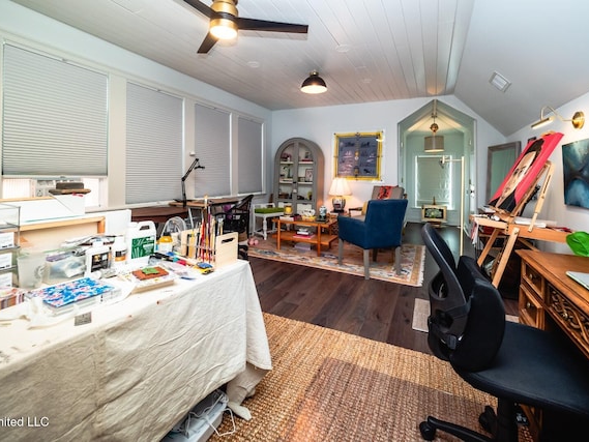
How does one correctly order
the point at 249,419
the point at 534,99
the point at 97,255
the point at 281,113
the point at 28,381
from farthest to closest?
the point at 281,113 → the point at 534,99 → the point at 249,419 → the point at 97,255 → the point at 28,381

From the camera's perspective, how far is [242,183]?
19.3 feet

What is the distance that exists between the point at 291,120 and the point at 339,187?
2.01 metres

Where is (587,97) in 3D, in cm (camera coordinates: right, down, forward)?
(232, -98, 240)

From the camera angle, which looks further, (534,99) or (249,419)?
(534,99)

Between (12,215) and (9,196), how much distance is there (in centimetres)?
263

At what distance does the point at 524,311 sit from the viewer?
5.67 ft

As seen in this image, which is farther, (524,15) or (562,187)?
(562,187)

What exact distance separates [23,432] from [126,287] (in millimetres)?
461

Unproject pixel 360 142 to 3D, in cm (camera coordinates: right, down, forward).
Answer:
(132, -157, 596)

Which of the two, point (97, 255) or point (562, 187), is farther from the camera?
point (562, 187)

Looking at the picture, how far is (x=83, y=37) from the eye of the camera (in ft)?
10.3

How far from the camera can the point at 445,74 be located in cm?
421

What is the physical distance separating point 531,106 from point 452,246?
268 centimetres

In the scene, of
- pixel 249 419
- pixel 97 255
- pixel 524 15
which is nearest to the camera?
pixel 97 255

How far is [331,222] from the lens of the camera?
4.45 metres

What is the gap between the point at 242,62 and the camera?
388 centimetres

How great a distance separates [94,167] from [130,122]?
0.75 meters

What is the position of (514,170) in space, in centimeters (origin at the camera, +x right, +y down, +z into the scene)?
(201, -46, 275)

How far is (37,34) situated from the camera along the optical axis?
2.79 m

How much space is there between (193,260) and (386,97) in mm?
5221

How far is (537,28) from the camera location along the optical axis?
2.19 meters

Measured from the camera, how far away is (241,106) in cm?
569
